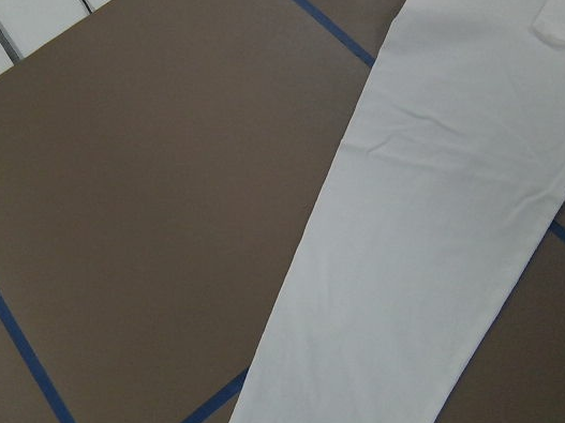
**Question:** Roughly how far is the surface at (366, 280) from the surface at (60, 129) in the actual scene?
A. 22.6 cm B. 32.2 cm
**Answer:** B.

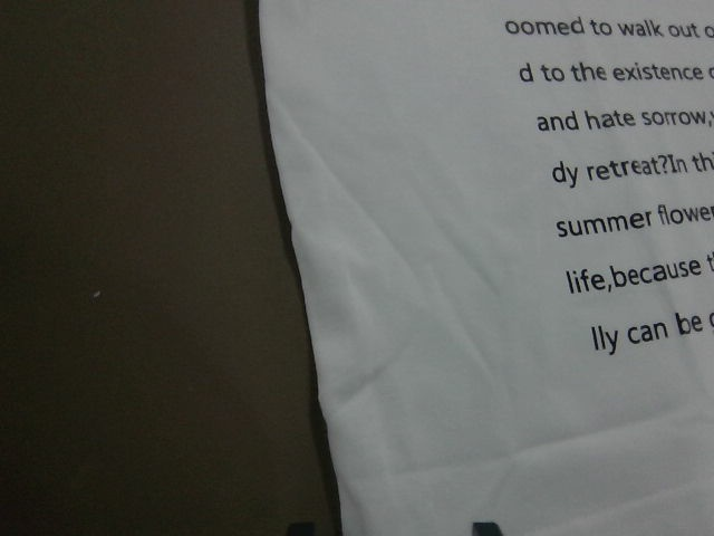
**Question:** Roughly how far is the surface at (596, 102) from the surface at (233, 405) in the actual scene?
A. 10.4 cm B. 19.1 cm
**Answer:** B.

